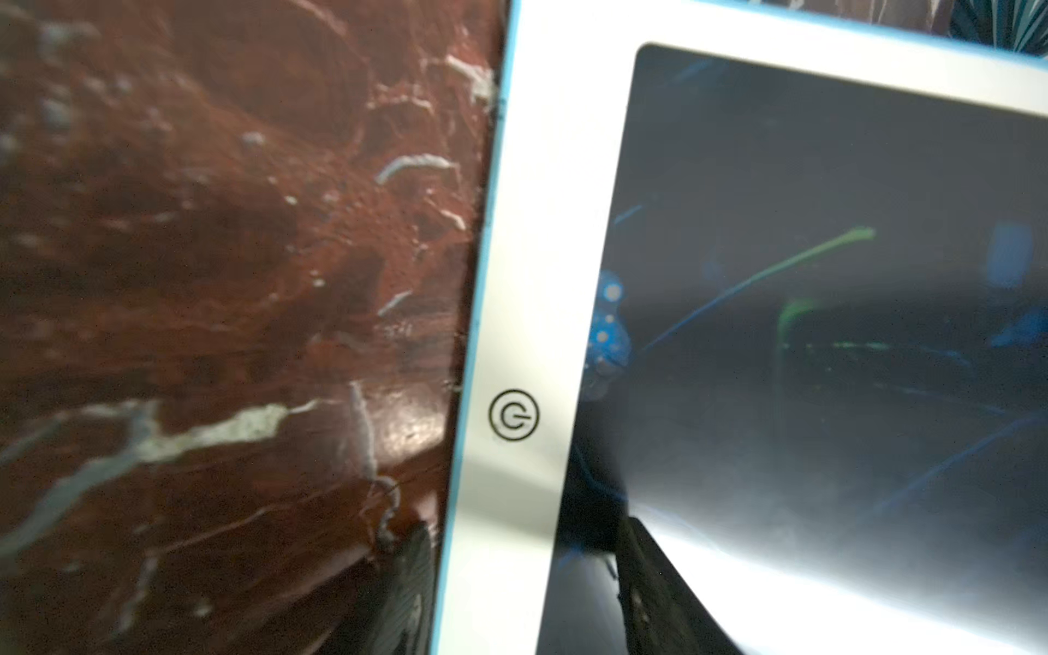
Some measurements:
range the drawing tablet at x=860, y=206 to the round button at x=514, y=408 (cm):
9.6
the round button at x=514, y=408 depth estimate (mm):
98
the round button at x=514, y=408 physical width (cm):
1.3
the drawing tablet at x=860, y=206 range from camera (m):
0.088
